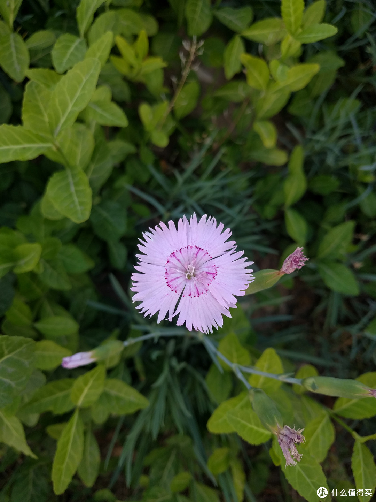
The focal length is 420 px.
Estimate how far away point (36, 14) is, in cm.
16.6
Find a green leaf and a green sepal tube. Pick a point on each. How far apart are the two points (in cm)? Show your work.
Green leaf: at (68, 454), depth: about 14.0 cm
Green sepal tube: at (336, 387), depth: about 12.0 cm
Gap across the image: about 8.6 cm
Depth gap = 14.0 - 12.0 = 2.0 cm
Distance = sqrt(gap across the image^2 + depth gap^2) = sqrt(8.6^2 + 2.0^2) = 8.8 cm
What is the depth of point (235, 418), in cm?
13.1
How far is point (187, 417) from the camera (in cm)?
19.0
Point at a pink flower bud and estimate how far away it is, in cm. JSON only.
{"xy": [77, 360], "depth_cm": 14.2}
